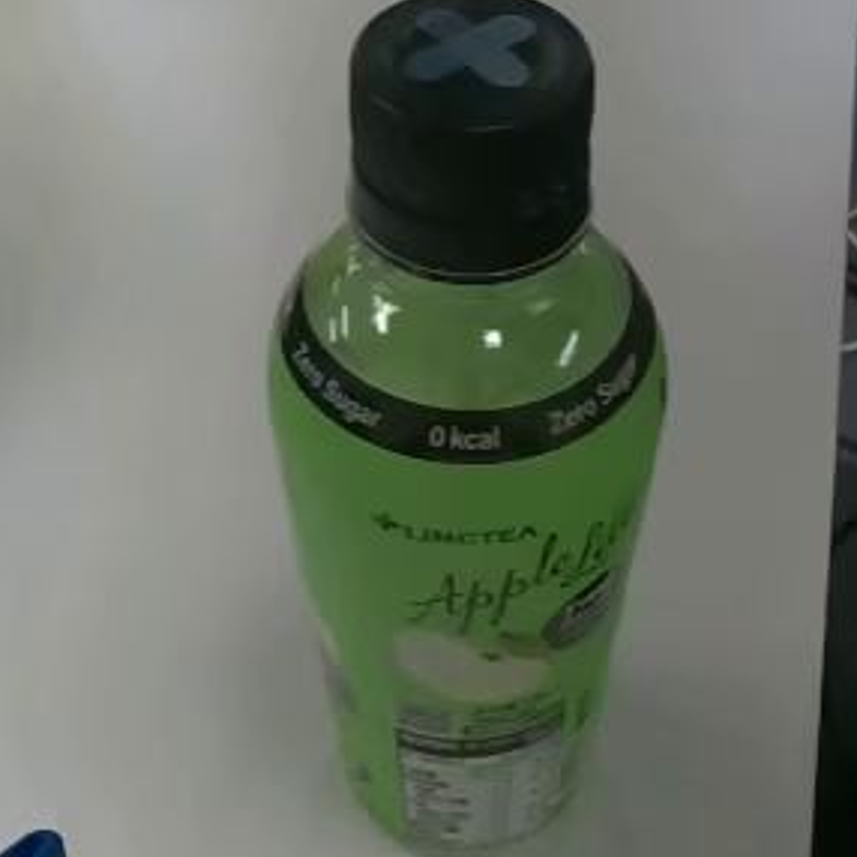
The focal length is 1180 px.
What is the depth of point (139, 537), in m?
0.352
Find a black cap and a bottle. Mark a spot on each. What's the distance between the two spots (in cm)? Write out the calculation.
Black cap: pixel (459, 133), depth ≈ 13.4 cm
Bottle: pixel (468, 418), depth ≈ 16.0 cm
Offset across the image ≈ 3.0 cm
Depth offset = 16.0 - 13.4 = 2.6 cm
Total distance = √(offset across the image² + depth offset²) = √(3.0² + 2.6²) = 4.0 cm
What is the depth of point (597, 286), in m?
0.165
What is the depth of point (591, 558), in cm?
19.1
